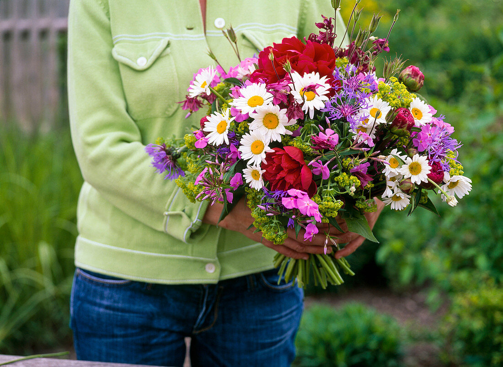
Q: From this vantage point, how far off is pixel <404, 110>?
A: Approx. 96 centimeters.
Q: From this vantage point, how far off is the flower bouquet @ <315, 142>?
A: Approx. 94 centimeters.
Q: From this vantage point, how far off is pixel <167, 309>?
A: Approx. 118 centimeters.
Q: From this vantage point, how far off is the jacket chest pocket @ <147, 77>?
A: Approx. 115 centimeters.
